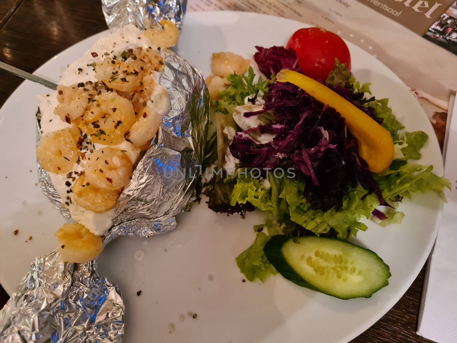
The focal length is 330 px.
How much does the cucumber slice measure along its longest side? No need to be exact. 75 millimetres
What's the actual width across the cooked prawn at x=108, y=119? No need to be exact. 28 millimetres
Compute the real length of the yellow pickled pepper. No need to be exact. 84 millimetres
